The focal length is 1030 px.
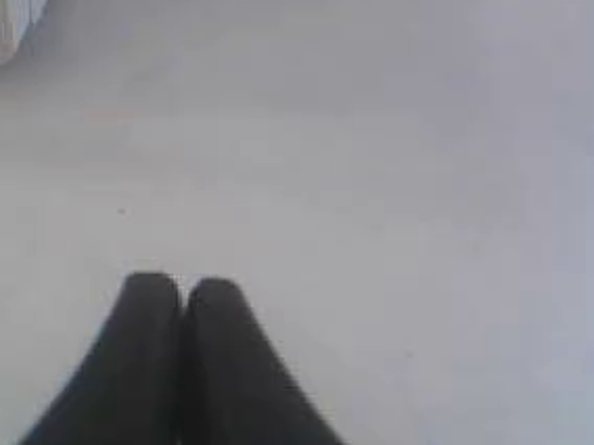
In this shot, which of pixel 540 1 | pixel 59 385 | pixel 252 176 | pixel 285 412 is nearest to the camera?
pixel 285 412

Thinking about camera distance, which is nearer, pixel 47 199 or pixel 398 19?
pixel 47 199

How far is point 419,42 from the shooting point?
42.7 centimetres

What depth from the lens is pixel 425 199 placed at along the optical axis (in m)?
0.36

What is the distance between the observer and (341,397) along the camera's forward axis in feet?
0.98

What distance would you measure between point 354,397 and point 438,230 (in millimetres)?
74

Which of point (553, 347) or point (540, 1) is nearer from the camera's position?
point (553, 347)

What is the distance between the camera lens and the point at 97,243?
1.094 ft

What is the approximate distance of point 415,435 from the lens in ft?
0.96

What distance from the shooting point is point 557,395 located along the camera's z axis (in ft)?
1.00

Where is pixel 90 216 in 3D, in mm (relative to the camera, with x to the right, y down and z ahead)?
(-69, -2, 343)

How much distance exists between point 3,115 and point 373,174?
0.14 metres

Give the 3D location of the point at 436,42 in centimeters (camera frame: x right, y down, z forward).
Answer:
(5.7, -7.4, 42.7)

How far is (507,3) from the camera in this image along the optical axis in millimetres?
453

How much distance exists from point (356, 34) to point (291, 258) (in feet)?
0.44

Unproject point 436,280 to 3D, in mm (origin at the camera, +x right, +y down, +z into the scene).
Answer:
(42, 17, 332)

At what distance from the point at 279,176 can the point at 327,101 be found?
0.05 meters

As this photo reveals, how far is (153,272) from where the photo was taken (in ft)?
1.06

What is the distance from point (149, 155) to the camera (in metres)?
0.37

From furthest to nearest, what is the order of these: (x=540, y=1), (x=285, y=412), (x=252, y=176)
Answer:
1. (x=540, y=1)
2. (x=252, y=176)
3. (x=285, y=412)

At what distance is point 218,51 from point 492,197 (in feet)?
0.42

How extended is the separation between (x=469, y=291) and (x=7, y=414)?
5.59 inches

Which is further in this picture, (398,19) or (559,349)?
(398,19)
